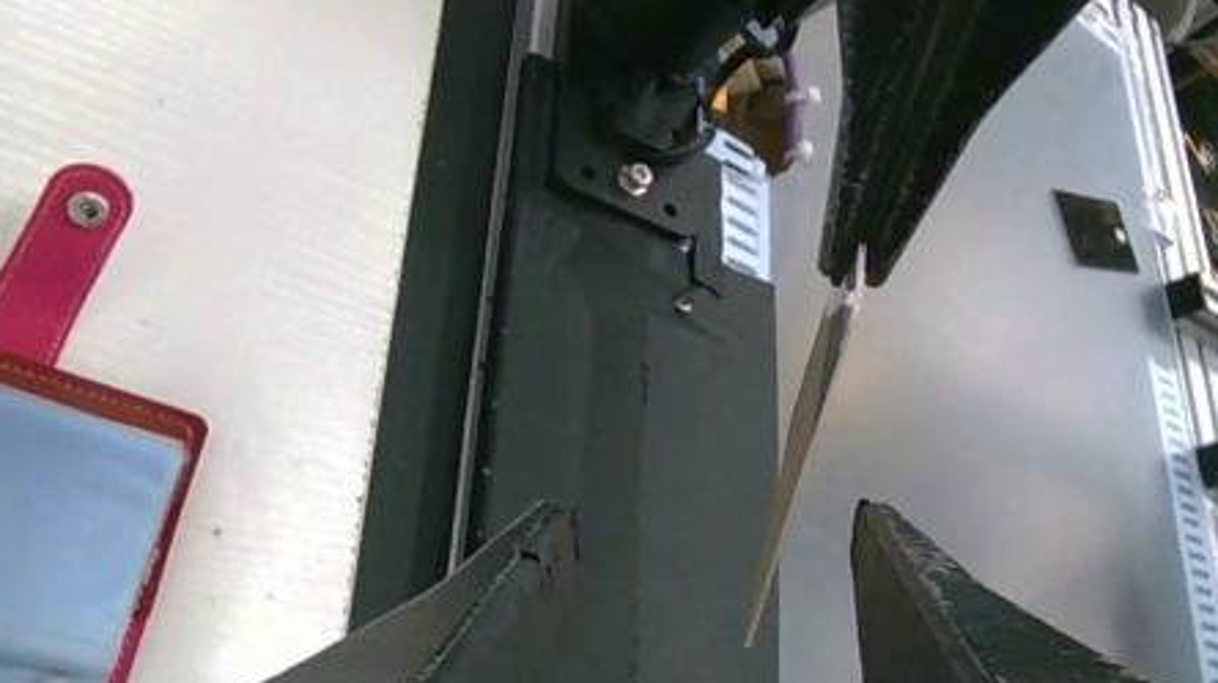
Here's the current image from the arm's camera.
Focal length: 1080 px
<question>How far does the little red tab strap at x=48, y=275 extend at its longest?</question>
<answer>5.4 cm or so.</answer>
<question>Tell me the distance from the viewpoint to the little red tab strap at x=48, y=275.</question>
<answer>Depth: 28.3 cm.</answer>
